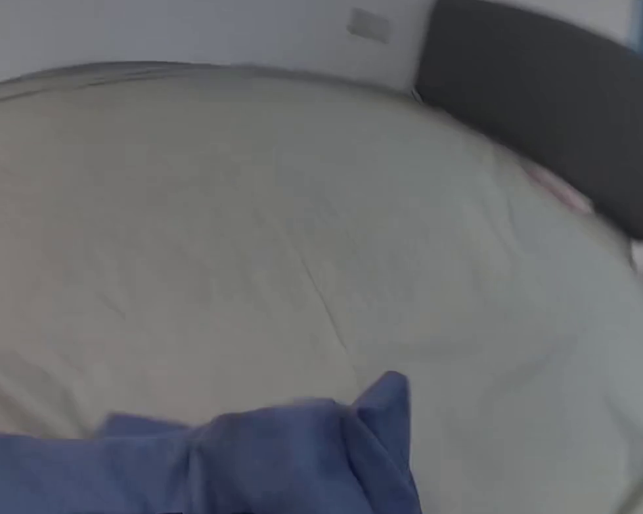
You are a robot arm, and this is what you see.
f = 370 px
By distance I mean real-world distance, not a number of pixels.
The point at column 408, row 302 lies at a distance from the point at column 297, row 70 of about 1.244 m.
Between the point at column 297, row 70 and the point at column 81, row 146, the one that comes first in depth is the point at column 81, row 146.
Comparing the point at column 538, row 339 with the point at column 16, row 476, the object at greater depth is the point at column 538, row 339.
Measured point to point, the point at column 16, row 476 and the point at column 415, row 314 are 0.252 m apart.
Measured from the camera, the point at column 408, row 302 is 0.268 m away.
